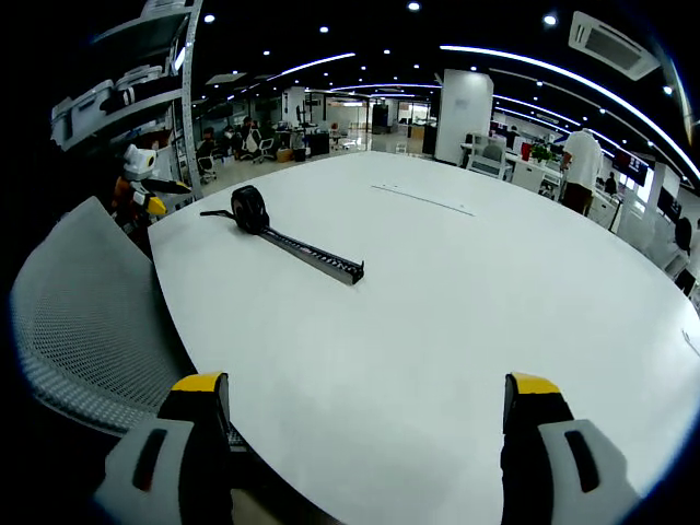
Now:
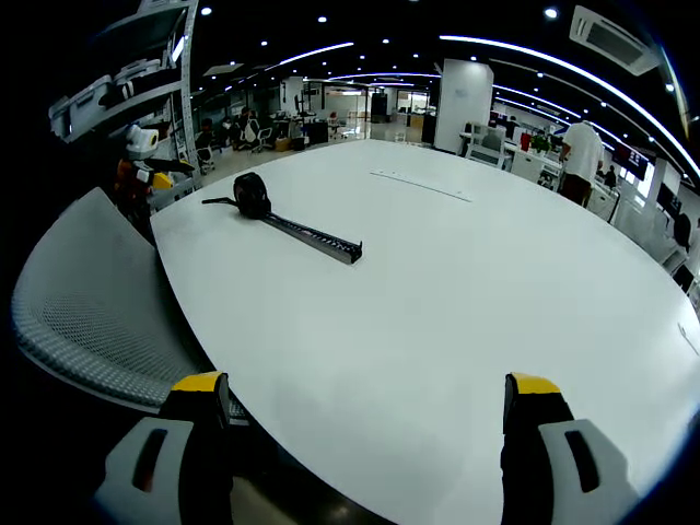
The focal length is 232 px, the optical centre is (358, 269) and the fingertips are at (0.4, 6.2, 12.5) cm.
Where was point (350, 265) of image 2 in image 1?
[351, 286]
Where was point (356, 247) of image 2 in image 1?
[357, 267]
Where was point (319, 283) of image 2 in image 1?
[319, 306]
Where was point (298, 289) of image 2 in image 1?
[296, 311]
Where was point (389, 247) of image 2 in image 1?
[392, 263]
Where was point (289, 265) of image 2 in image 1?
[287, 285]
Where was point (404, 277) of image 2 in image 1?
[407, 297]
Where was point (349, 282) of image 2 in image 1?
[349, 303]
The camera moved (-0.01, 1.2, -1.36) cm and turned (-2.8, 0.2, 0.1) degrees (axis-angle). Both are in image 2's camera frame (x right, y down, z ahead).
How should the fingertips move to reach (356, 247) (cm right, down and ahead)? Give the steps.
Match in image 1: (357, 267)
Lens distortion: small
With the camera's turn undone = (357, 267) rotated by (2.8, -0.2, -0.1) degrees = (356, 256)
Disparity in y = 256 - 247 = 9 px, too small to triangulate
Estimated depth ≈ 32.8 cm
Right of the camera = (x - centre x) · depth / focal length = (356 - 358) · 32.8 / 232 = -0.3 cm
Down from the camera = (y - centre y) · depth / focal length = (247 - 269) · 32.8 / 232 = -3.1 cm
Offset = (right, down, depth) - fingertips = (-0.3, -3.1, 32.8) - (0.4, 6.2, 12.5) = (-0.7, -9.3, 20.3) cm
Would closing now pinch that exact spot? no
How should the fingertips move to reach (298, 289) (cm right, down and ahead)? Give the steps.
Match in image 1: (296, 311)
Lens distortion: small
With the camera's turn undone = (296, 311) rotated by (2.8, -0.2, -0.1) degrees = (296, 300)
Disparity in y = 300 - 289 = 11 px
Pixels from centre = 300 - 269 = 31 px
Depth = (focal length · move down - pixels from centre · move ahead) / disparity = (232 · 1.2 - 31 · (-1.36)) / 11 = (278.4 - (-42.16)) / 11 = 320.56 / 11 = 29.1 cm
Right of the camera ≈ -7.8 cm
Down from the camera ≈ 2.6 cm
Offset = (right, down, depth) - fingertips = (-7.8, 2.6, 29.1) - (0.4, 6.2, 12.5) = (-8.2, -3.6, 16.6) cm
Would closing now pinch that exact spot? no
